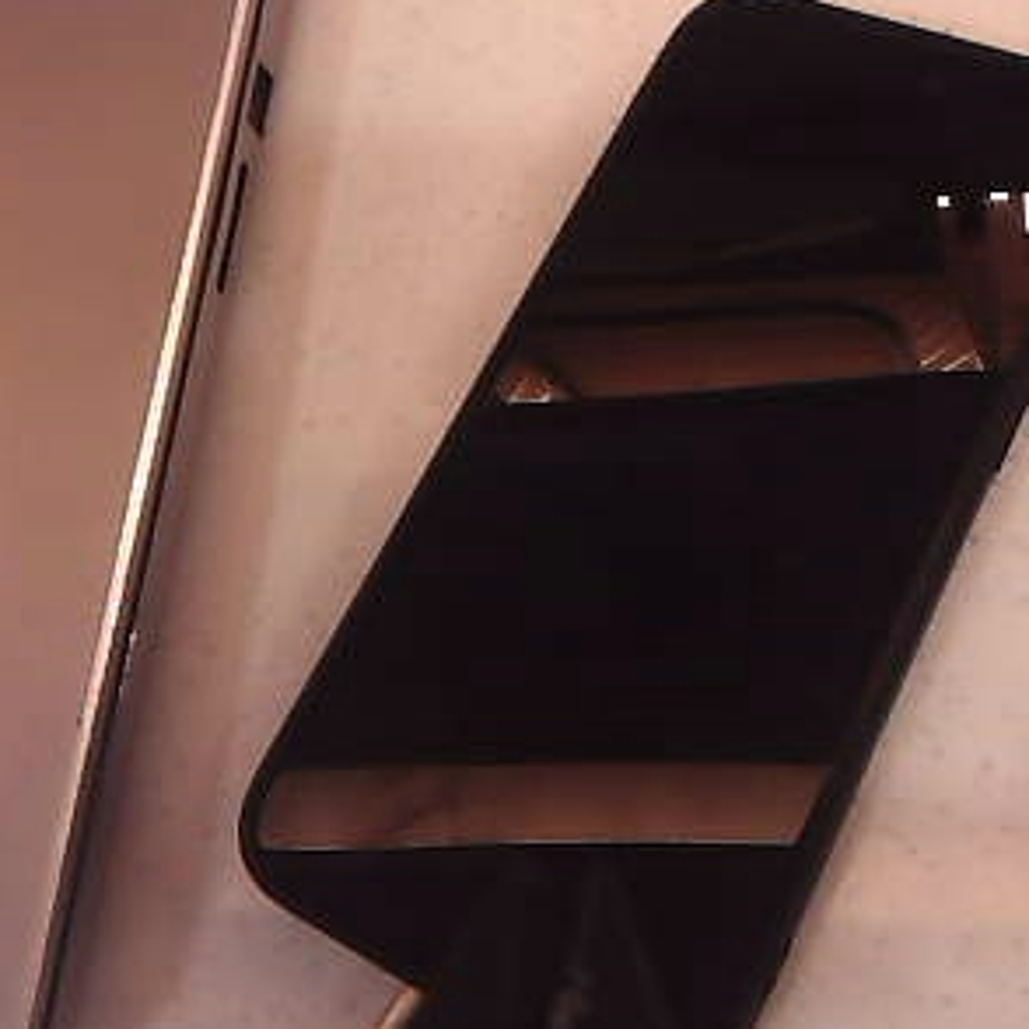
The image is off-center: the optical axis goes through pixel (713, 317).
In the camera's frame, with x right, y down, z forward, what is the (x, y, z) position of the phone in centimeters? [-1.2, 4.6, 23.0]
